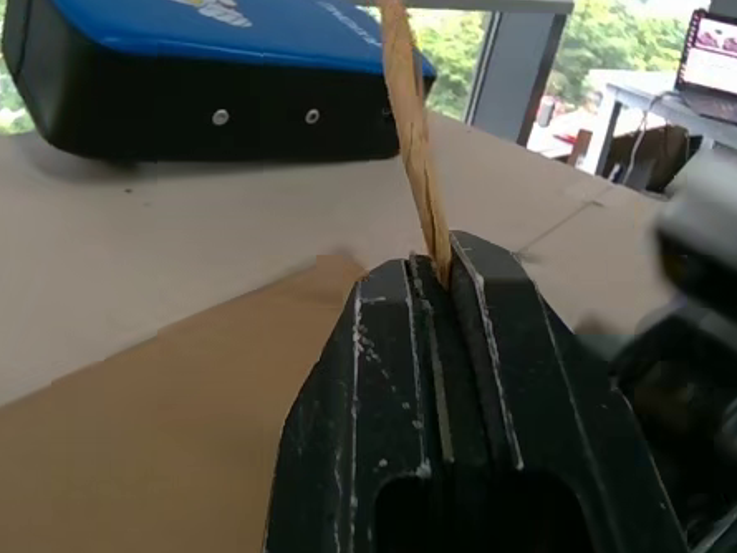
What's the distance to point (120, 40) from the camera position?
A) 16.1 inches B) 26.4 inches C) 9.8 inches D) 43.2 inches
A

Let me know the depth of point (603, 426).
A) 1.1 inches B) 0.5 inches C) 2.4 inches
C

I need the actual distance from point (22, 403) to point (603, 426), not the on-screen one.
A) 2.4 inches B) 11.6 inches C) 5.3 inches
B

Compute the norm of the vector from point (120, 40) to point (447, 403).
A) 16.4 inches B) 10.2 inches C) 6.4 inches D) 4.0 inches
A

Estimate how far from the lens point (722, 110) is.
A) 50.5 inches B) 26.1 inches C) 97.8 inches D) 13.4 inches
A

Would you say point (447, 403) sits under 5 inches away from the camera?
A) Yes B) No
A

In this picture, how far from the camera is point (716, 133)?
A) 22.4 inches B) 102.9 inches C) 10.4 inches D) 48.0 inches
D

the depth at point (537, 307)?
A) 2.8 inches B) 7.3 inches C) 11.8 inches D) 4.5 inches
A

